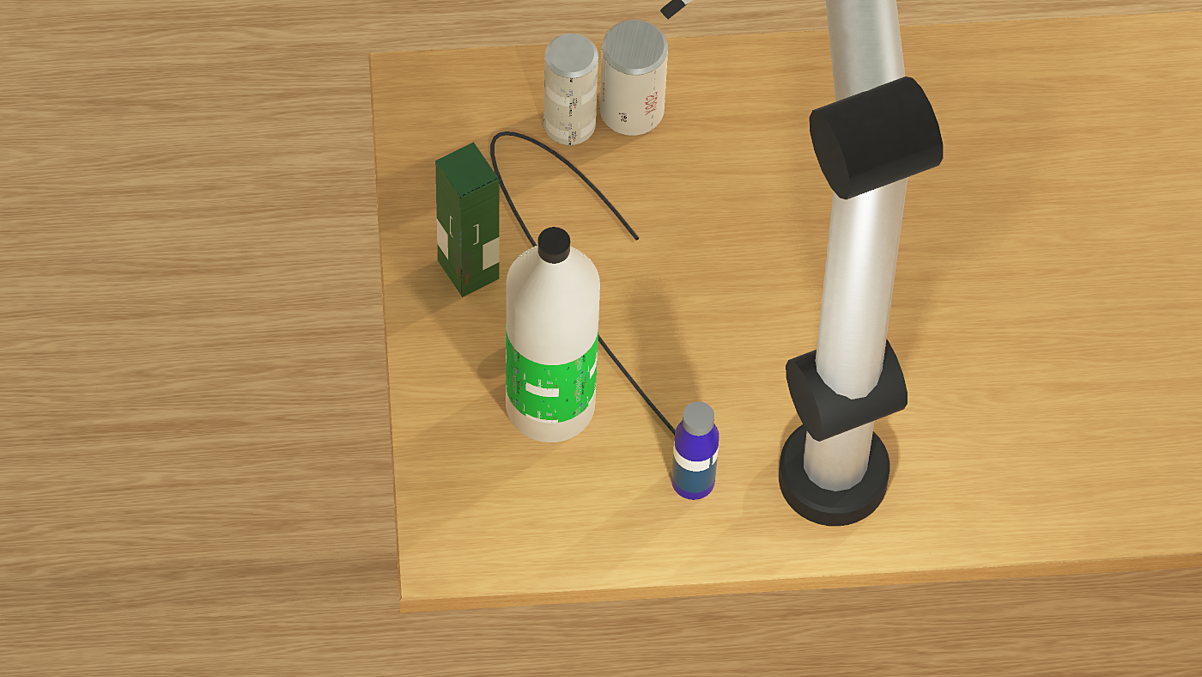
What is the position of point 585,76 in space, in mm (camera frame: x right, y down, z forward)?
(-16, -259, 4366)

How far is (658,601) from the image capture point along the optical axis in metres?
4.89

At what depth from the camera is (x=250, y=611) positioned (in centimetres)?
487.8

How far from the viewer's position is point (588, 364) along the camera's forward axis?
4.21 m

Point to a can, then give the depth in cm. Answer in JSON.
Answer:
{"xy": [633, 77], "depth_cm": 438.3}

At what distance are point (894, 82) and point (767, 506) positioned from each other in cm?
64.4

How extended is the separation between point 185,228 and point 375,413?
332mm

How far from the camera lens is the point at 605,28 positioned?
5268 mm

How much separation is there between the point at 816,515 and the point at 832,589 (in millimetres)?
666

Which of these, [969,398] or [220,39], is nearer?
[969,398]

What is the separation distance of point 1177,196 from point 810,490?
1.724ft

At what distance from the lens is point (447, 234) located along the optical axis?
4323mm

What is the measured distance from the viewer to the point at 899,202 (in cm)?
381.7

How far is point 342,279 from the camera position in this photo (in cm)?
509.0

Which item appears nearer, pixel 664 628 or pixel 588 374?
pixel 588 374

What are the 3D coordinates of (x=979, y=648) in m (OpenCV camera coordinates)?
(0.418, 0.342, 4.875)

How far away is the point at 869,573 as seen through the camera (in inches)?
167.11

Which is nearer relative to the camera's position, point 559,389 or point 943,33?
point 559,389
